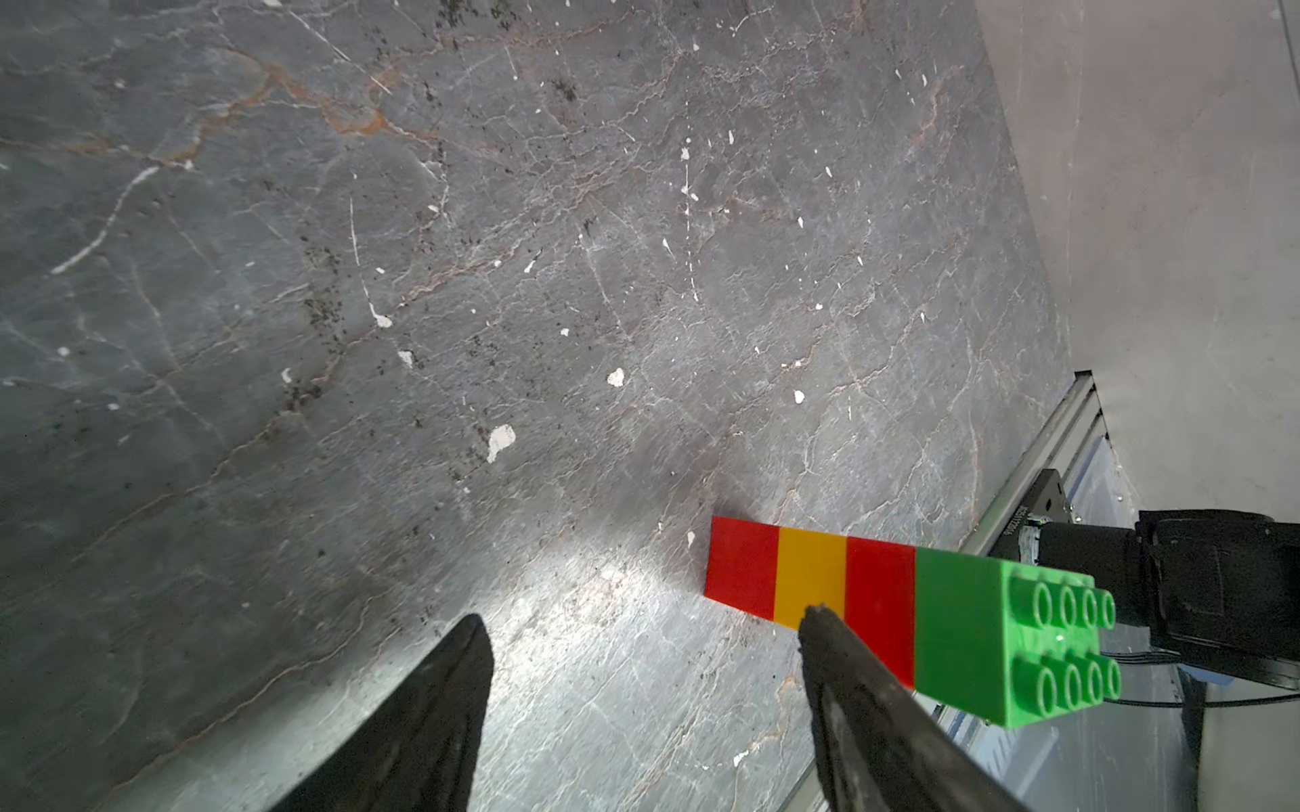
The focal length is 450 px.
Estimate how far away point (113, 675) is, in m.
0.102
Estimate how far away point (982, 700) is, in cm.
9.8
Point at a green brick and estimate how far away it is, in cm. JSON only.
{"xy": [1013, 664], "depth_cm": 9.8}
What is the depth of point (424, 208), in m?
0.150
